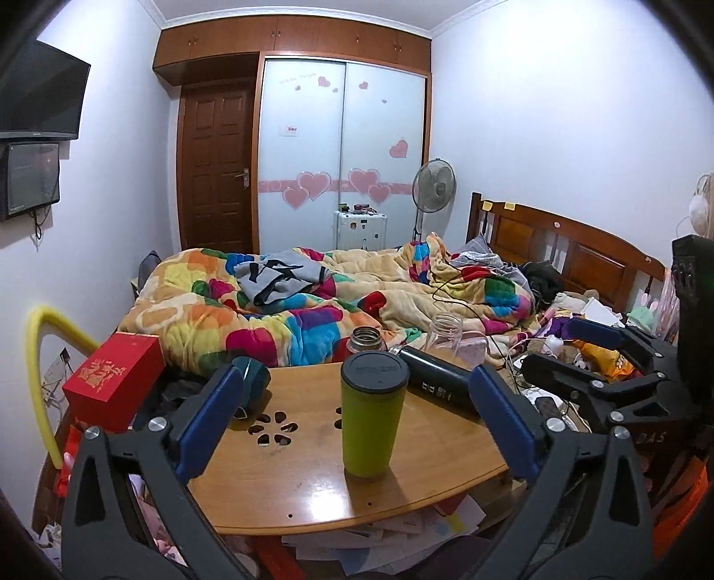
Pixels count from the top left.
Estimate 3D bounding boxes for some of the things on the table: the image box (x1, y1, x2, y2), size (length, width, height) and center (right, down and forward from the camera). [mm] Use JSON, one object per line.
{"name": "green tumbler", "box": [341, 351, 409, 478], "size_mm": [61, 52, 183], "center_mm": [13, 161, 281]}

